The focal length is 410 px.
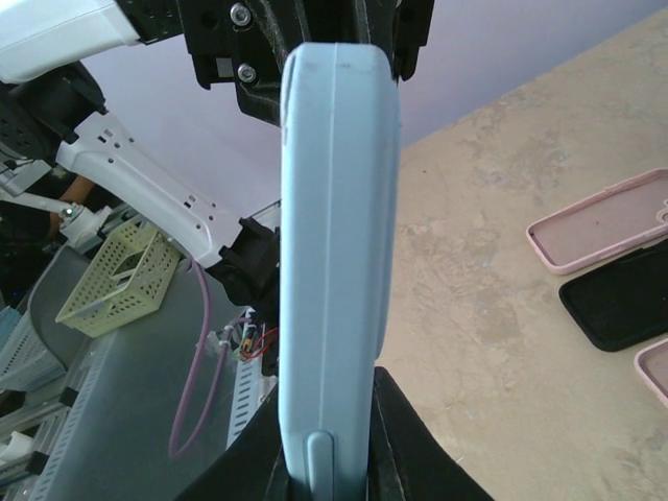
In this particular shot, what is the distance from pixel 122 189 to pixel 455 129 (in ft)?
1.672

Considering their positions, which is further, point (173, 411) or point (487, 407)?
point (173, 411)

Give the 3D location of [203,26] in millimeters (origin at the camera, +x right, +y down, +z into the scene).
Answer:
(-55, -93, 170)

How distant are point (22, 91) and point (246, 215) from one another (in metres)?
0.505

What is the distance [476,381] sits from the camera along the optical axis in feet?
1.233

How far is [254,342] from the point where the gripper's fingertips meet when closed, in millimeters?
492

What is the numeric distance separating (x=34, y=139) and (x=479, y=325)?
467mm

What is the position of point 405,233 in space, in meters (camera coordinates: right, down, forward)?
(0.099, -0.021, 0.568)

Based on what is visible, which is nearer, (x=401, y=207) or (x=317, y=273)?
(x=317, y=273)

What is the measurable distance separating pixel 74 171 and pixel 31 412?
577mm

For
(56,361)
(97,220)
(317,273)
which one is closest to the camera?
(317,273)

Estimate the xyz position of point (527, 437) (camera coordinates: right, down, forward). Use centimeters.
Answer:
(15.4, 15.1, 32.3)

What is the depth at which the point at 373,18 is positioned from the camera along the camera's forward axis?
0.125m

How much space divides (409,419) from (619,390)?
33.0 centimetres

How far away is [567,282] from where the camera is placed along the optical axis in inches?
15.12

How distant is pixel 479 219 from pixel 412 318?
15.6 centimetres

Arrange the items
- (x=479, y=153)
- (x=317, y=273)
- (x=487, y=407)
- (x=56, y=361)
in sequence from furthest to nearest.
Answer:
(x=56, y=361), (x=479, y=153), (x=487, y=407), (x=317, y=273)

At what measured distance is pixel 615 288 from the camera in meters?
0.358

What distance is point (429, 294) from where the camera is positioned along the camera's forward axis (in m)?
0.474

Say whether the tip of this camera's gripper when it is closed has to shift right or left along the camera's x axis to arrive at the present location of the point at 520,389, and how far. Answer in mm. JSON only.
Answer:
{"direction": "right", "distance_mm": 160}

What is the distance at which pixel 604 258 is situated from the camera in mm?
390

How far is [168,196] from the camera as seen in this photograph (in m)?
0.443

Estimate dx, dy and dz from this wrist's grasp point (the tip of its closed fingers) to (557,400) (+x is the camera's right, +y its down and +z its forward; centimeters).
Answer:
(18.1, 9.0, 23.4)

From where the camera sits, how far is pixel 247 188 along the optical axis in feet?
2.679

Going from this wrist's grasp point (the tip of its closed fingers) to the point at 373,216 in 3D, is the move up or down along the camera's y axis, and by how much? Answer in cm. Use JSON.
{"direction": "up", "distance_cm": 3.7}

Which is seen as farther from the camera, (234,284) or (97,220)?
(97,220)

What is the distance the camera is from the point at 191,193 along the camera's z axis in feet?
1.518
